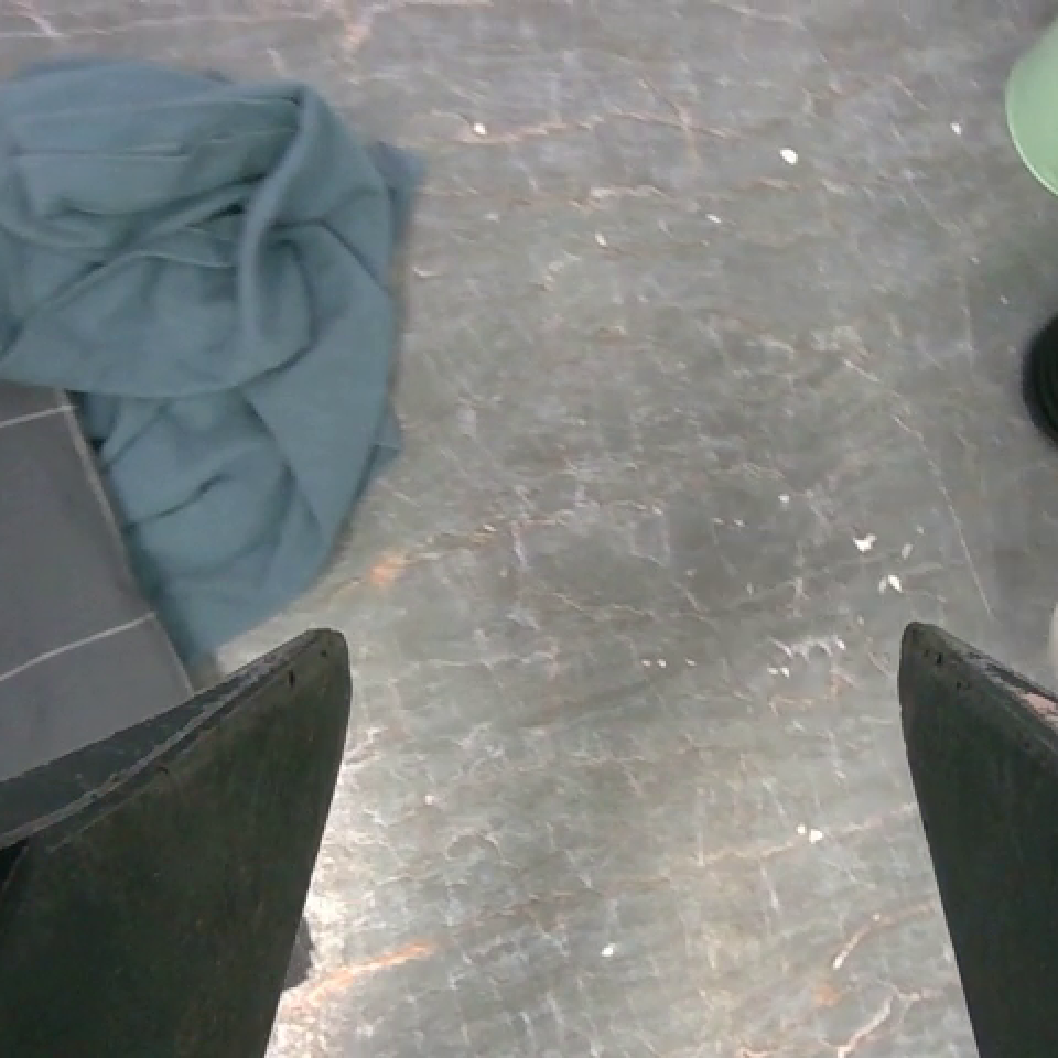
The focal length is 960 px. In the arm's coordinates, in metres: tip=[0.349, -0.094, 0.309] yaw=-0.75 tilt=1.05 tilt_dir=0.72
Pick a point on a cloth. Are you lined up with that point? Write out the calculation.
Cloth: pixel (159, 208)
Spot straight below the gripper: (517, 675)
Error right in the image ≈ -0.141 m
Error up in the image ≈ 0.172 m
Image right, in the arm's axes = (cos(yaw), sin(yaw)) = (cos(-0.75), sin(-0.75)) = (0.732, -0.682)
Image up, in the arm's axes = (-sin(yaw), cos(yaw)) = (0.682, 0.732)
Move = error right · image right + error up · image up = -0.141 · (0.732, -0.682) + 0.172 · (0.682, 0.732) = (0.014, 0.222) m
New position = tip + move = (0.349, -0.094) + (0.014, 0.222) = (0.363, 0.128) m
Distance to move = √(0.014² + 0.222²) = 0.222 m
Lined up (within 0.02 m)? 0.222 ≥ 0.02, so no
